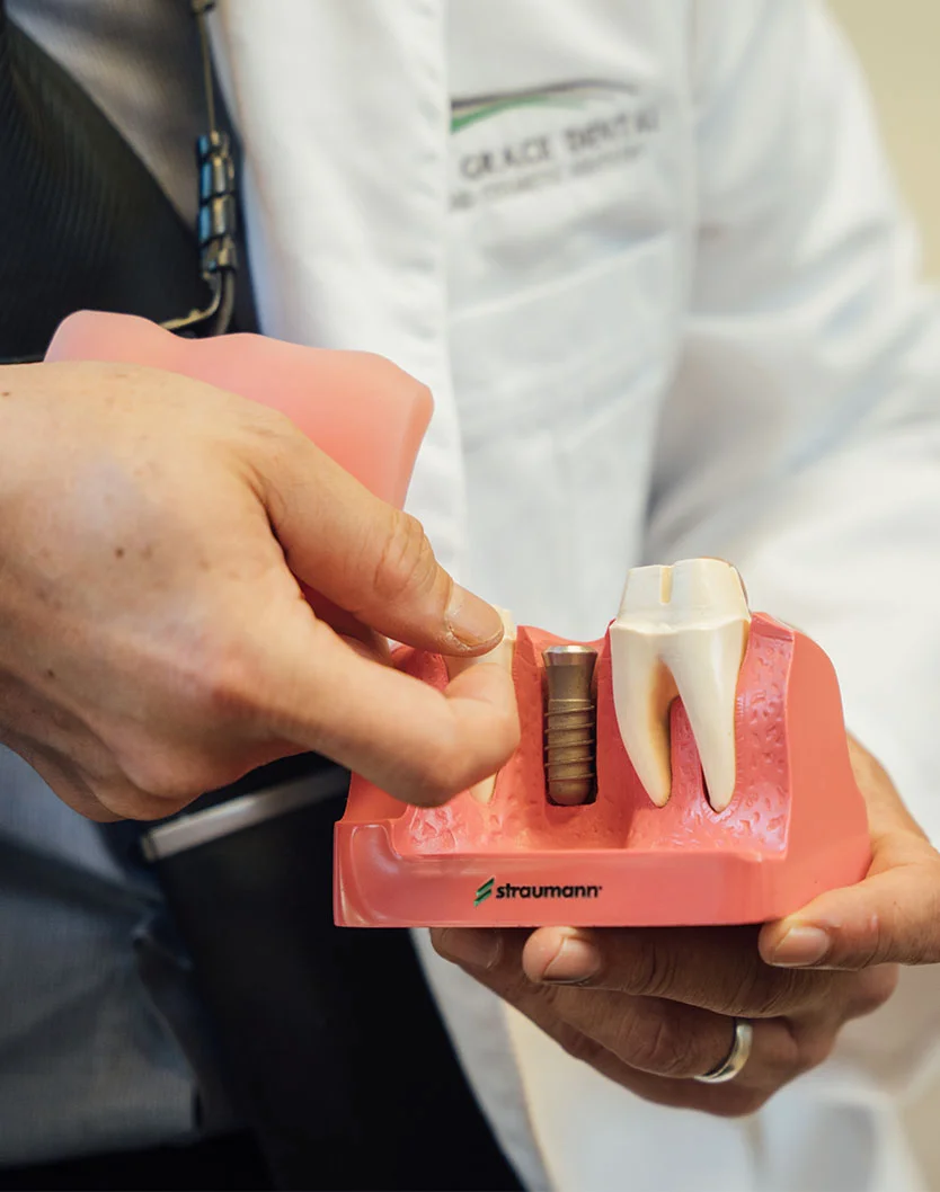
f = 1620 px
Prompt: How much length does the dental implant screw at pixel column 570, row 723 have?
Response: I'd put the dental implant screw at pixel column 570, row 723 at 0.030 metres.

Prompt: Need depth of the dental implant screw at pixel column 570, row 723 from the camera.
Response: Maybe 0.305 metres.

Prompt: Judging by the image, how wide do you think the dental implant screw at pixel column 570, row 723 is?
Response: Close to 0.009 metres.

